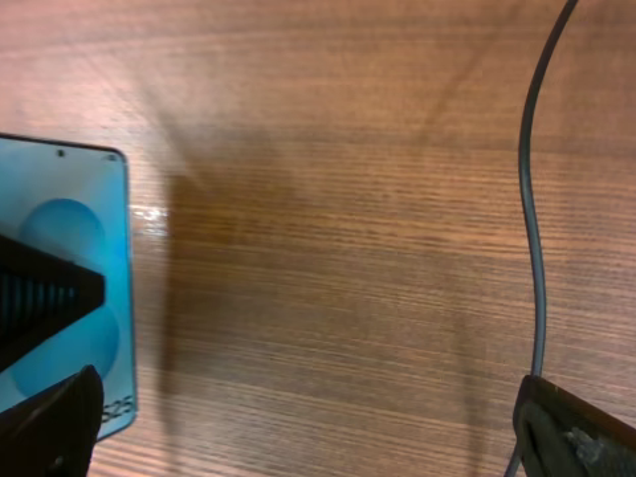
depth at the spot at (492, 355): 8.2 in
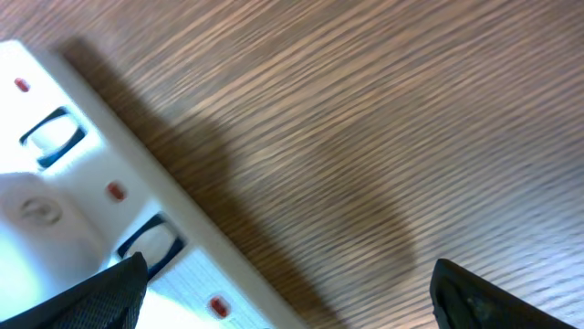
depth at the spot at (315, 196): 4.4 in
